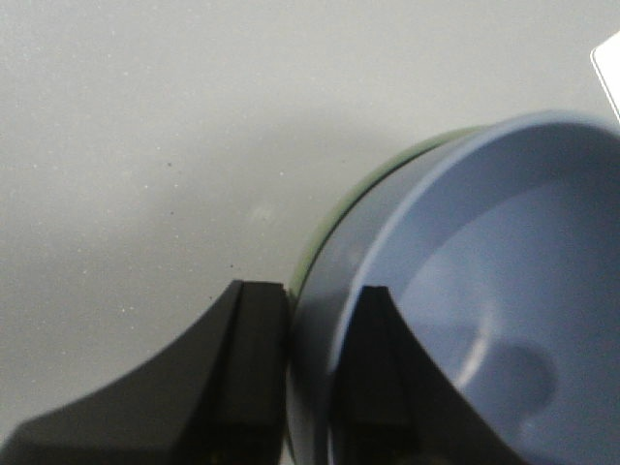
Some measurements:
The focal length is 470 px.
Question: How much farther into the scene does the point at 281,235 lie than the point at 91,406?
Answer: 11.9 centimetres.

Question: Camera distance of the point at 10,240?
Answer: 16.3 centimetres.

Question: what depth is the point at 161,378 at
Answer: 7.3 centimetres.

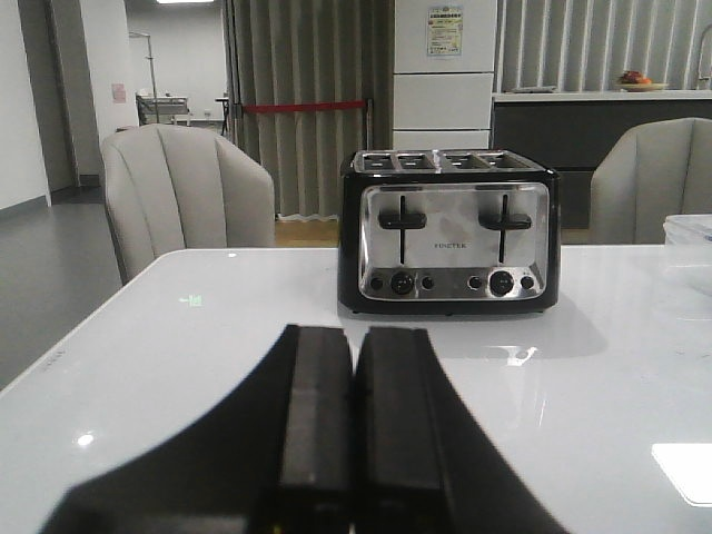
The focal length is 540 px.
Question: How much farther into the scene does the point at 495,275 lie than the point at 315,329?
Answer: 52.4 centimetres.

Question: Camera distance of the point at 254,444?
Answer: 7.4 centimetres.

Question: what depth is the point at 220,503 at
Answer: 6.0 centimetres.

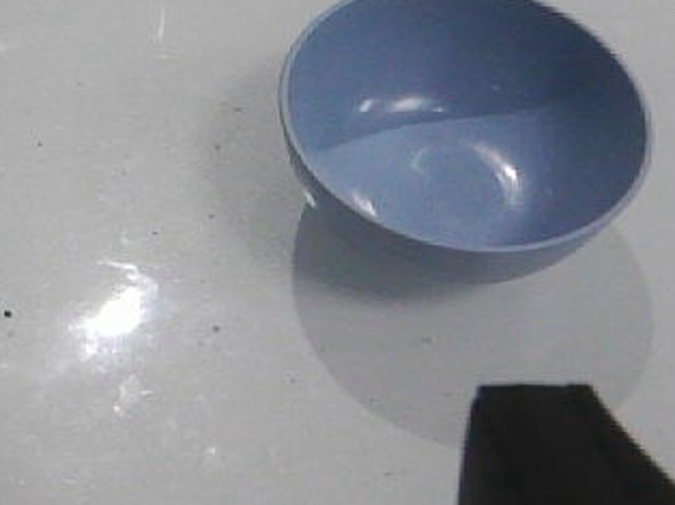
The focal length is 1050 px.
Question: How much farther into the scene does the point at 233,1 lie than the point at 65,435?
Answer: 13.6 centimetres.

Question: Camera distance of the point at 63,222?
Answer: 41.1 centimetres.

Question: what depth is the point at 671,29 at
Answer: 51.1 centimetres.

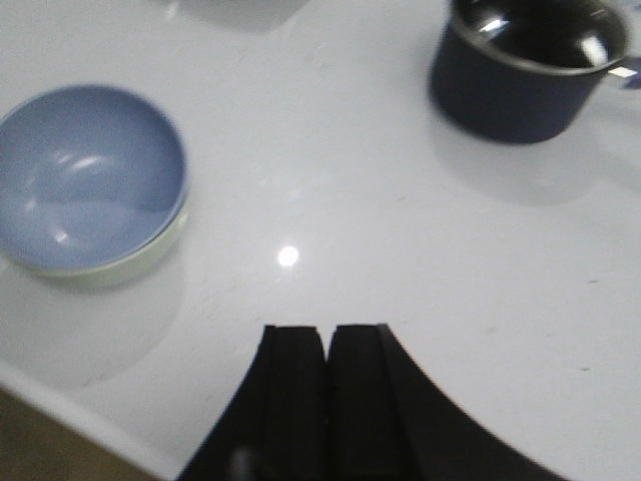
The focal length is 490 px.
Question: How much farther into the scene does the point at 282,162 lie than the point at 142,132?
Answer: 7.6 centimetres.

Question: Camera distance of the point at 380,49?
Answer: 57.3 centimetres.

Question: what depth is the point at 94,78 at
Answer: 50.4 centimetres.

